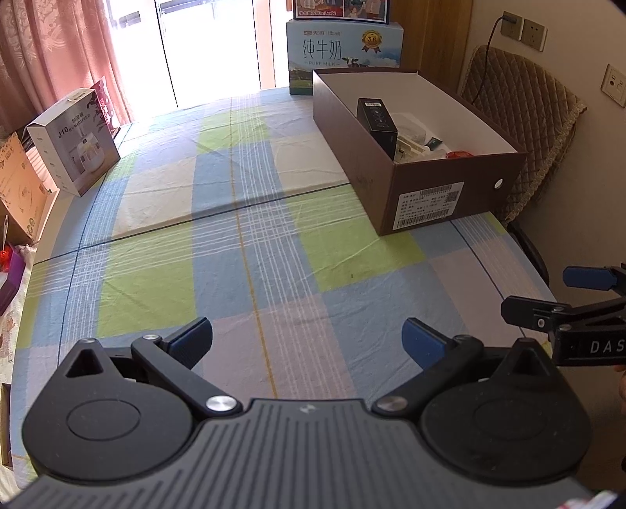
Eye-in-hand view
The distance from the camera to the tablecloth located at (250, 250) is 373 mm.
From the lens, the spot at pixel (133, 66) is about 1139 mm away.
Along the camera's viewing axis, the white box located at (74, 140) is 394 mm out.
